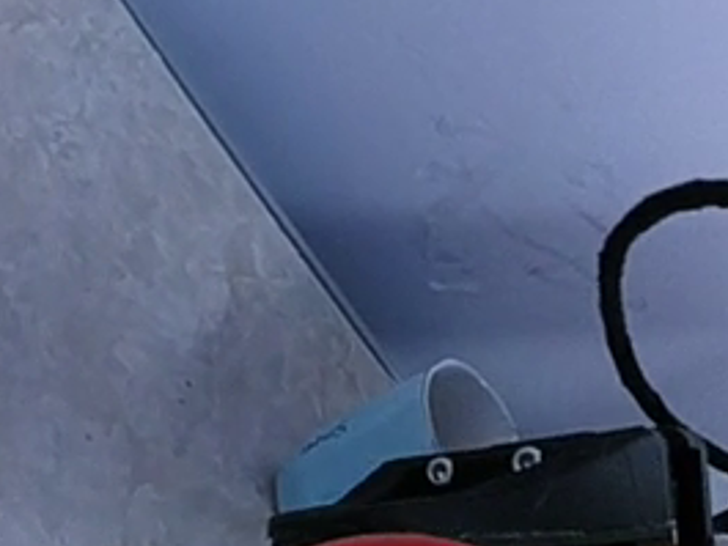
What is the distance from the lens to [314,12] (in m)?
0.654

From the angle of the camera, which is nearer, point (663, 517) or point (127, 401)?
point (663, 517)

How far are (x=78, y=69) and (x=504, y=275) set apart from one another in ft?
1.068

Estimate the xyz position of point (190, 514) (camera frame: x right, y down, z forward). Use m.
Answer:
(-0.081, 0.114, 0.445)

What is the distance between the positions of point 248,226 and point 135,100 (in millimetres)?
105

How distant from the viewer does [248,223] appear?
1.976 ft

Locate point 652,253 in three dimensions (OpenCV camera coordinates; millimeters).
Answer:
(195, -12, 640)

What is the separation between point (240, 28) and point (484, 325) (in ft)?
0.911

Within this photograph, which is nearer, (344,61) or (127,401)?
(127,401)

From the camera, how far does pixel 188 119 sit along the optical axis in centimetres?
60.3

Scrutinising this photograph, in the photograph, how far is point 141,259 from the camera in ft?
1.658

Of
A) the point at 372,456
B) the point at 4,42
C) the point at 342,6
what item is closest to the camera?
the point at 372,456

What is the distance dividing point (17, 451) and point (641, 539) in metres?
0.288

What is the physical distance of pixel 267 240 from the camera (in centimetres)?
60.8

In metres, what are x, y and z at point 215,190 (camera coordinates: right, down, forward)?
(-0.091, -0.050, 0.591)

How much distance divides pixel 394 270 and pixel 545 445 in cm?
52.4

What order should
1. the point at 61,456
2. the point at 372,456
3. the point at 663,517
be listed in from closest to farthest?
the point at 663,517 < the point at 61,456 < the point at 372,456

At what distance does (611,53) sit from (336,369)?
0.267 meters

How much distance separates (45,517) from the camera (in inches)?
14.87

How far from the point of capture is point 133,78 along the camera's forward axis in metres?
0.574

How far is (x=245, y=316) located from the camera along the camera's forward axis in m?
0.554

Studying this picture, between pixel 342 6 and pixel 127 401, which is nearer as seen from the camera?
pixel 127 401

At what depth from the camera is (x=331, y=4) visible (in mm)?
648
